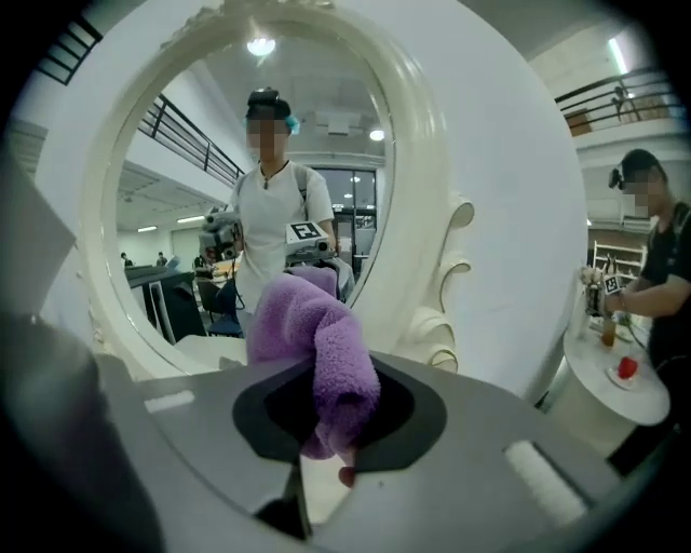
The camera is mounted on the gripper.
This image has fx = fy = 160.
Using depth, how far is the spot at (402, 146) from the spot at (280, 314) in millimetres? 199 mm
is the spot at (402, 146) closer than 59 mm to the camera No
If you measured straight from the spot at (340, 313) to the spot at (261, 329) with a ruler, what would you get in millimetres? 55 mm
Tell me how far it is between the spot at (352, 376) and the spot at (213, 170). In millimetres, please. 4770 mm
